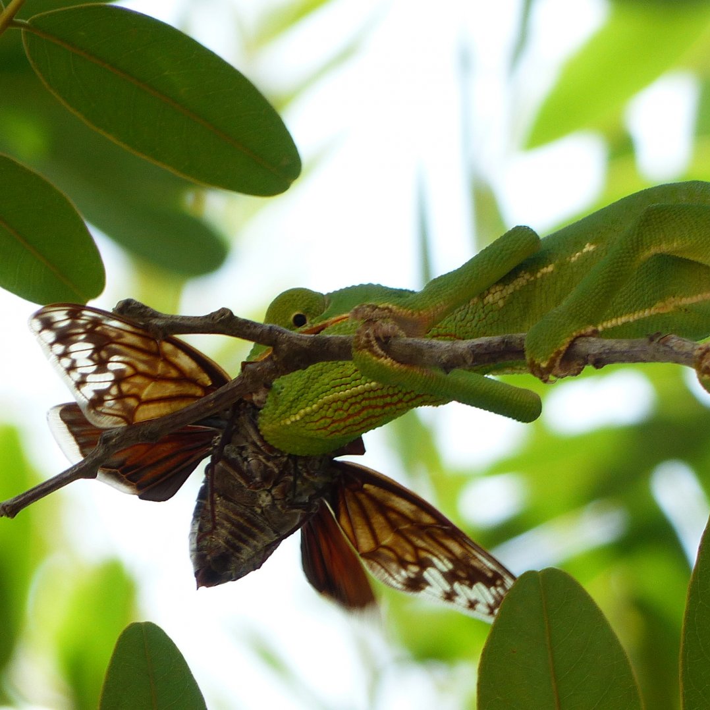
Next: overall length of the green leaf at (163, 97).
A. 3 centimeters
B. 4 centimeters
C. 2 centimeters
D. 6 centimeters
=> B. 4 centimeters
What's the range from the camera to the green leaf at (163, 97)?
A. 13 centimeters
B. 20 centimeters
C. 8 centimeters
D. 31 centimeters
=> B. 20 centimeters
